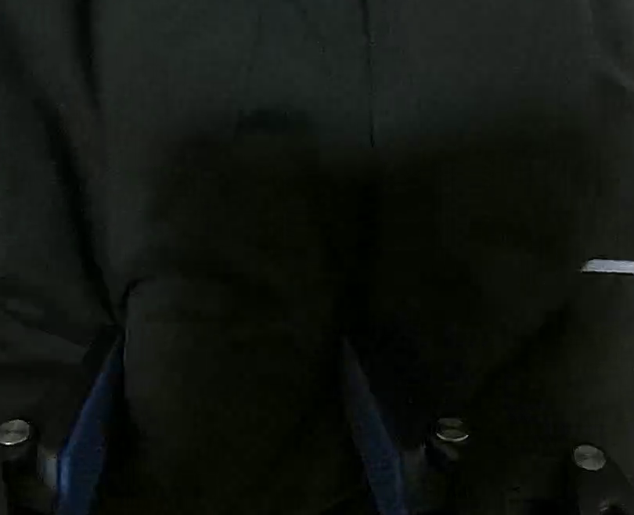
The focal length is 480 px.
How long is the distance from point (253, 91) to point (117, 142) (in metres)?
0.036

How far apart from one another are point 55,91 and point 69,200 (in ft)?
0.100

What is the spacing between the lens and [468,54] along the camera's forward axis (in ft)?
0.382

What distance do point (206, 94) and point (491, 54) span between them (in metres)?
0.077

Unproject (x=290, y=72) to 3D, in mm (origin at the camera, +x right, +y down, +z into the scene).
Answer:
(-6, -45, 112)

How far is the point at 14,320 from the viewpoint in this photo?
0.375ft

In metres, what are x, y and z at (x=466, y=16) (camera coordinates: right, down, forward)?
(0.043, -0.064, 0.115)

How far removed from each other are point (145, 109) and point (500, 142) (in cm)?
9.3

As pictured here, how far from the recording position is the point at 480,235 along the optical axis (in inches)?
4.93

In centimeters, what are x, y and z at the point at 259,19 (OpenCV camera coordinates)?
(-1.3, -5.9, 11.0)

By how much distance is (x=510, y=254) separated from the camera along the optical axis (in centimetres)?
12.7

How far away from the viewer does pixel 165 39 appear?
10.8 centimetres

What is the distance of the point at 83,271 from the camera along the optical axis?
0.382ft

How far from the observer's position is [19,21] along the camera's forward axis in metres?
0.105

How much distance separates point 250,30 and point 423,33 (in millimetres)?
45

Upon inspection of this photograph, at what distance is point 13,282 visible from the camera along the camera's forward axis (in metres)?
0.112

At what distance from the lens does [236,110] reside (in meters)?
0.110

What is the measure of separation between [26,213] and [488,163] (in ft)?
0.405
